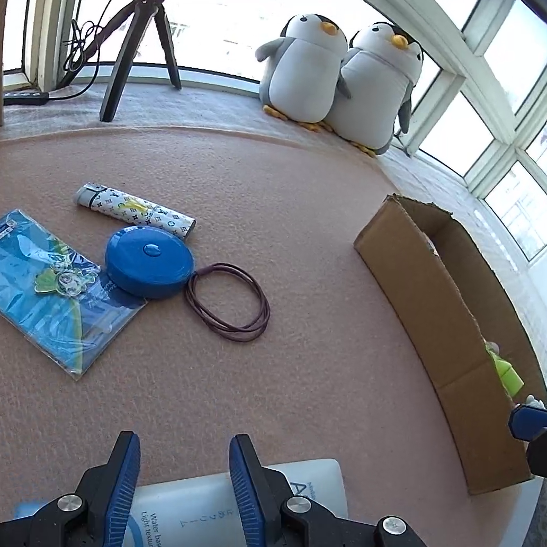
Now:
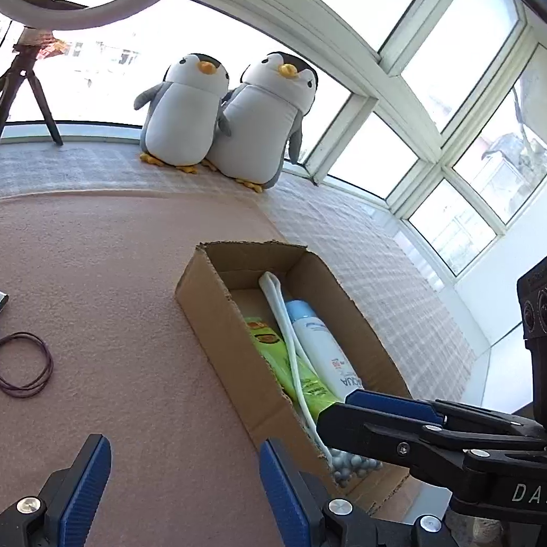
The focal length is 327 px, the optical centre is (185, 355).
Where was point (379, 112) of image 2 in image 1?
[464, 90]
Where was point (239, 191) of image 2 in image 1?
[359, 154]
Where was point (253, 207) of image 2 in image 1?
[378, 171]
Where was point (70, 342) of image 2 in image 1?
[277, 281]
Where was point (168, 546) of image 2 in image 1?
[393, 511]
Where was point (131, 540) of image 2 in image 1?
[365, 508]
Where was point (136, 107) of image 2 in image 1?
[259, 58]
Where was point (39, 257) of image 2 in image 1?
[212, 188]
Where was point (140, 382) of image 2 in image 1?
[352, 331]
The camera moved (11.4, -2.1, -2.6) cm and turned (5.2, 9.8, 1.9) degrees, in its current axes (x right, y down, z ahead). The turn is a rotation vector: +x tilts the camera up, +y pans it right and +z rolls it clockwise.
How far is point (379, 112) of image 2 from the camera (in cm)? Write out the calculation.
In image 1: (464, 90)
Lens distortion: too large to triangulate
Depth ≈ 63.8 cm
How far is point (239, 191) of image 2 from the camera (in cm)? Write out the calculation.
In image 1: (359, 154)
Lens distortion: too large to triangulate
Depth ≈ 53.5 cm
